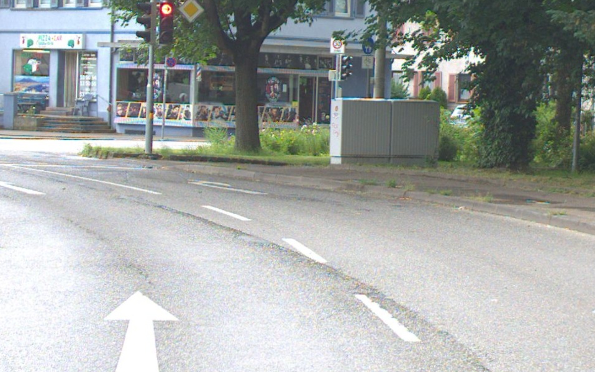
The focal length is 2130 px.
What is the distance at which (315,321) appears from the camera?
1416cm

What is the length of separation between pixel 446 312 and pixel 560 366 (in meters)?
2.96

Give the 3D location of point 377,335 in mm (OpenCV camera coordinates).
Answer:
(500, 932, 13360)

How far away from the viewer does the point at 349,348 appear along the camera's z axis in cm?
1288

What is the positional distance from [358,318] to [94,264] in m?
4.35

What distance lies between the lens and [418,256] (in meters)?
19.4

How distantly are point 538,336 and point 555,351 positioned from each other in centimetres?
76

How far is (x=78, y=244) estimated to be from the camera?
2034cm

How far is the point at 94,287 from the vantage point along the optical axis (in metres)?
16.2

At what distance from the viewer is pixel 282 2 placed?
4918 centimetres

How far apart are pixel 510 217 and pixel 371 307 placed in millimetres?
10741

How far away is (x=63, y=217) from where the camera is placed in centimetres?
2433

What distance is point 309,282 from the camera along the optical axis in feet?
55.9

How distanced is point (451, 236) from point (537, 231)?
1.44m

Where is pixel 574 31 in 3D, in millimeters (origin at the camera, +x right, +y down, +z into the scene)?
(4048, -2235, 31099)

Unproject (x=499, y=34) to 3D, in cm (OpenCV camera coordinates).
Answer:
(336, -250, 3532)

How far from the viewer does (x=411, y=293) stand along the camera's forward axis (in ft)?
53.1

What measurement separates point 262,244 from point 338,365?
360 inches
